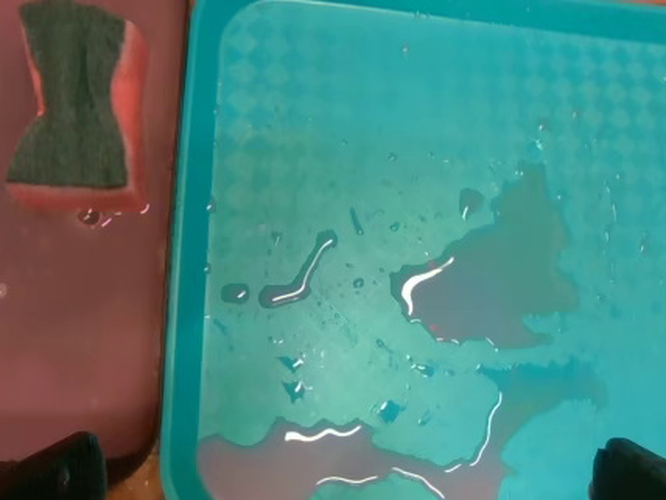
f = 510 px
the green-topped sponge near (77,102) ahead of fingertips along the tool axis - 16 centimetres.
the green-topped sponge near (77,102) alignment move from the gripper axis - 12 centimetres to the left, 5 centimetres up.
